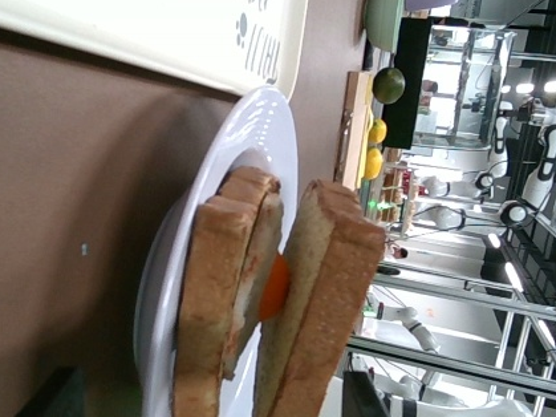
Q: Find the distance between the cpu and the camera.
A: I can't find the cpu in this picture.
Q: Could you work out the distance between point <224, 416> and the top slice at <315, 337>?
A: Best guess: 12.8 cm.
